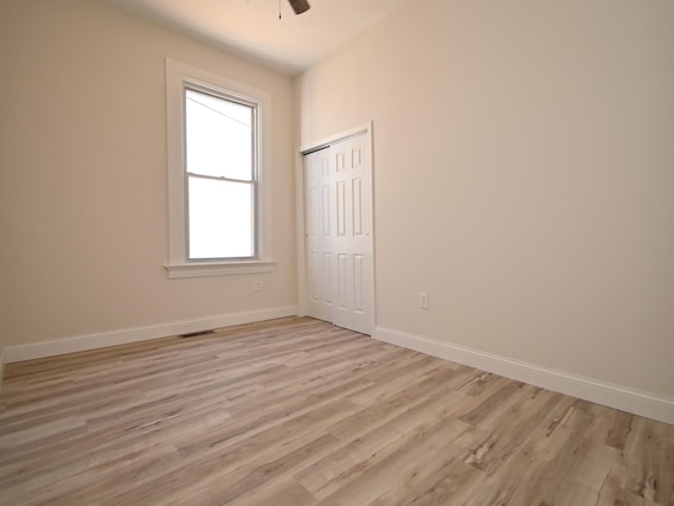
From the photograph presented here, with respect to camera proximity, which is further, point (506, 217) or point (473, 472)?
point (506, 217)

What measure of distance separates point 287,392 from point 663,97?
257cm

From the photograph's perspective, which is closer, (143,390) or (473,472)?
(473,472)

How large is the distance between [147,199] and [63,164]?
0.65 m

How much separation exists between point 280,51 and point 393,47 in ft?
4.43

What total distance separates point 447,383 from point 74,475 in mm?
1931

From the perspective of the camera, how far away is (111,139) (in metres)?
3.01

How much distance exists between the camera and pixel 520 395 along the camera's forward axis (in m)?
1.98

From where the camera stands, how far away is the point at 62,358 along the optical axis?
2.69 m

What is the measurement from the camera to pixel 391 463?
53.7 inches

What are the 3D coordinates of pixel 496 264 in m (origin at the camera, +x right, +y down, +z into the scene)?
(1.12, 0.08, 2.32)

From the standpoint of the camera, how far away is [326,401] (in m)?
1.93

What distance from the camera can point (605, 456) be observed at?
140cm

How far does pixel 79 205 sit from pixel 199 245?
1057 mm

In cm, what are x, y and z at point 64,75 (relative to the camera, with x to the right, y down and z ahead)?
(-224, -146, 279)

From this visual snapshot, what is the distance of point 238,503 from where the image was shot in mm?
1168

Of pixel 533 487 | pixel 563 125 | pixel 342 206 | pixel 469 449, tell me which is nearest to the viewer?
pixel 533 487

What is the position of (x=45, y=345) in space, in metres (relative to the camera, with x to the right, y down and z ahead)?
(-2.34, 0.74, 2.72)

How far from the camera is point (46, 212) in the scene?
2.73m

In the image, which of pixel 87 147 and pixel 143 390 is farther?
pixel 87 147

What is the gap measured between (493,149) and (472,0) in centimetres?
114

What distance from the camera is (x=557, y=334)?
80.5 inches

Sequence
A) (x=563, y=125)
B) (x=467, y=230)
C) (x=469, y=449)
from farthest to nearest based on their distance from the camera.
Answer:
(x=467, y=230), (x=563, y=125), (x=469, y=449)
